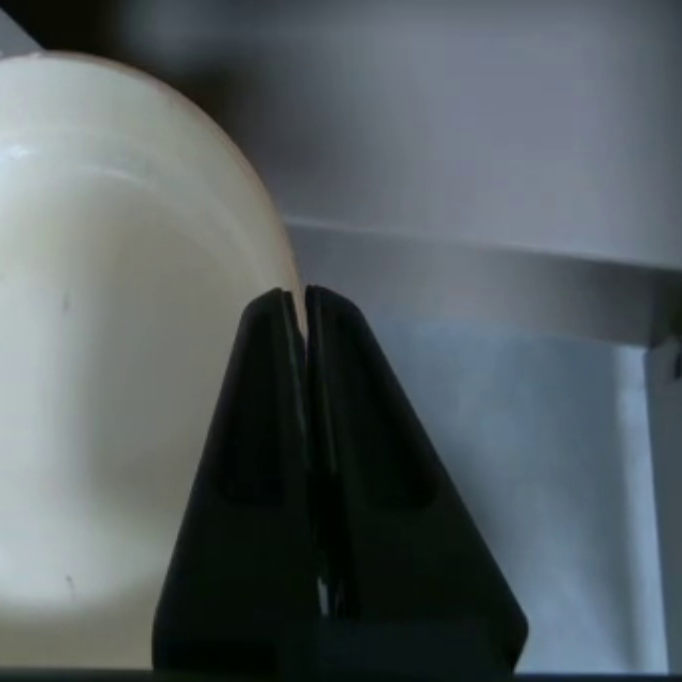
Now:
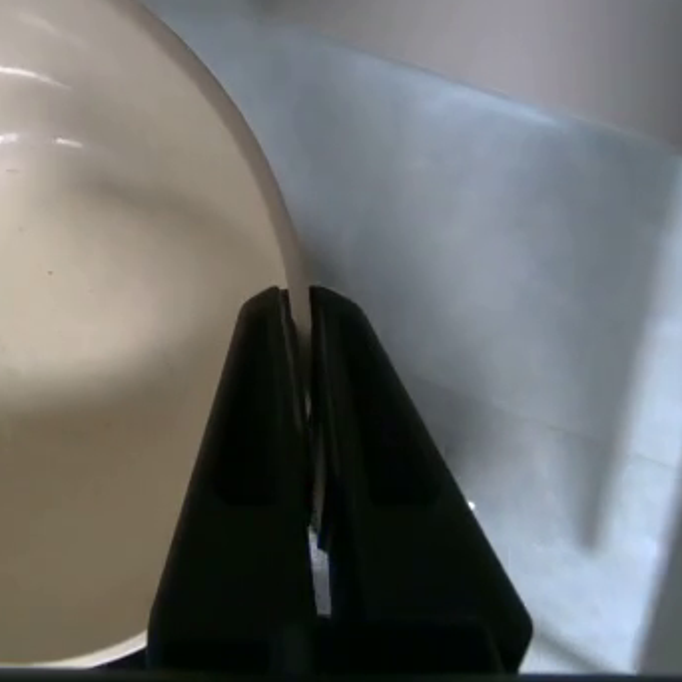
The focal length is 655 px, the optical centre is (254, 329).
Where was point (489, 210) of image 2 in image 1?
[486, 397]
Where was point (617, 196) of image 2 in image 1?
[574, 377]
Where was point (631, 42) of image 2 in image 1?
[533, 282]
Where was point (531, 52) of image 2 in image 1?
[472, 295]
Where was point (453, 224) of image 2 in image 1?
[463, 409]
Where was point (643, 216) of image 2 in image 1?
[598, 388]
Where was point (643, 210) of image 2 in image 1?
[596, 384]
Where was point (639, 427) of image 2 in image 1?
[648, 555]
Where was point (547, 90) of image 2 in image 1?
[488, 316]
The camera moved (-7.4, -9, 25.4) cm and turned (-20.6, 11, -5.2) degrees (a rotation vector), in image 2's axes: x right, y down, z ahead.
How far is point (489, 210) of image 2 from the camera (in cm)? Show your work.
In image 1: (486, 397)
Lens distortion: small
Corrected for the turn = (486, 397) rotated by (20.6, -11, 5.2) degrees = (358, 175)
Parallax in x = 358 − 489 = -131 px
Pixels from centre = 358 − 254 = 104 px
Depth = (focal length × move right − pixels from centre × move ahead) ÷ parallax = (655 × (-7.4) − 104 × 25.4) ÷ (-131) = (-4847 − 2641.6) ÷ (-131) = -7488.6 ÷ (-131) = 57.2 cm
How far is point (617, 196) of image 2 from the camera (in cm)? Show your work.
In image 1: (574, 377)
Lens distortion: small
Corrected for the turn = (574, 377) rotated by (20.6, -11, 5.2) degrees = (442, 164)
Parallax in x = 442 − 617 = -175 px
Pixels from centre = 442 − 254 = 188 px
Depth = (focal length × move right − pixels from centre × move ahead) ÷ parallax = (655 × (-7.4) − 188 × 25.4) ÷ (-175) = (-4847 − 4775.2) ÷ (-175) = -9622.2 ÷ (-175) = 55.0 cm
